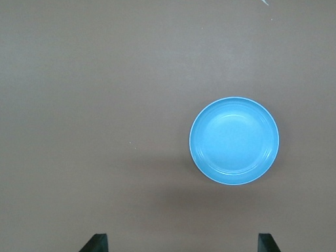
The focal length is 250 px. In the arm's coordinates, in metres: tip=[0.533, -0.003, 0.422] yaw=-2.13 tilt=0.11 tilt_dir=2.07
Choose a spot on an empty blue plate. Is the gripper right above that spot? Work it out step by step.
Empty blue plate: pixel (234, 141)
Going straight down, the gripper lands at: (205, 136)
Error right in the image ≈ 0.064 m
Error up in the image ≈ -0.013 m
Image right, in the arm's axes = (cos(yaw), sin(yaw)) = (cos(-2.13), sin(-2.13)) = (-0.531, -0.848)
Image up, in the arm's axes = (-sin(yaw), cos(yaw)) = (0.848, -0.531)
Move = error right · image right + error up · image up = 0.064 · (-0.531, -0.848) + (-0.013) · (0.848, -0.531) = (-0.045, -0.047) m
New position = tip + move = (0.533, -0.003) + (-0.045, -0.047) = (0.488, -0.050) m
Length of the move = √((-0.045)² + (-0.047)²) = 0.065 m
Lined up (within 0.02 m)? 0.065 ≥ 0.02, so no
